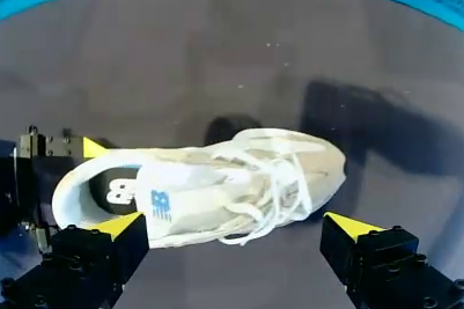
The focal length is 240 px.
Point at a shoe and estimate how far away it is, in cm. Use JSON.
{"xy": [251, 184], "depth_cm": 19.1}
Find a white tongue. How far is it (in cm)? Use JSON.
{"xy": [182, 197], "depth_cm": 17.4}
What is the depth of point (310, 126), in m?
0.29
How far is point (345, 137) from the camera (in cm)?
29.4
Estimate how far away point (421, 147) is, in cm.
31.0
